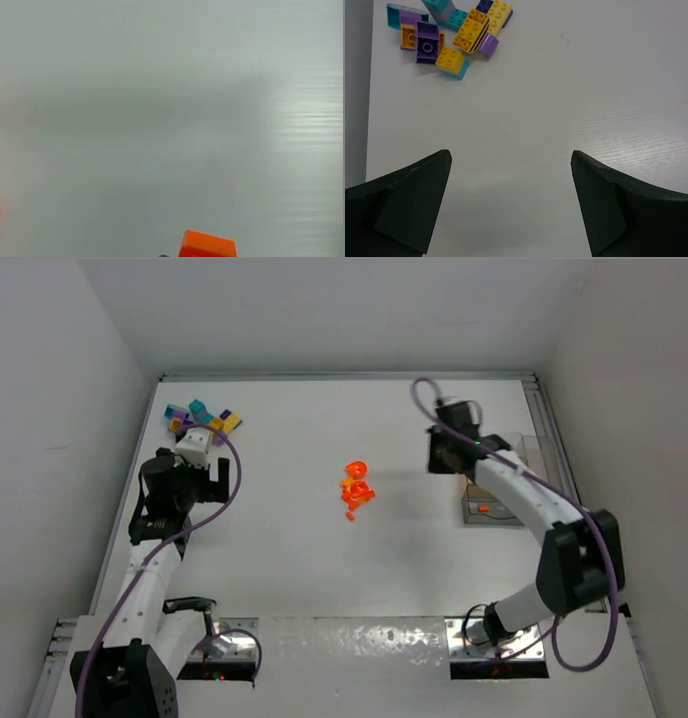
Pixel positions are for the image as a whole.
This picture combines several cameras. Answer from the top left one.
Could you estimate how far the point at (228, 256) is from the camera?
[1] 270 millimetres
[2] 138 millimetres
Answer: 2
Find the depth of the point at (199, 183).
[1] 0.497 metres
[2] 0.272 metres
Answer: 2
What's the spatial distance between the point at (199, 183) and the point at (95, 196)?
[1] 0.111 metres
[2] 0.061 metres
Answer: 2
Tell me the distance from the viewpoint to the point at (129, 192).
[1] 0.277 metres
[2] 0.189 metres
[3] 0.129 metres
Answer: 1
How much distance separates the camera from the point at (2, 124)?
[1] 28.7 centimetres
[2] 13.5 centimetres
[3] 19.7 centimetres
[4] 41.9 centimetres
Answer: 1
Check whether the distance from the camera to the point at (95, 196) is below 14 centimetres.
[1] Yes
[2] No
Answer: 2
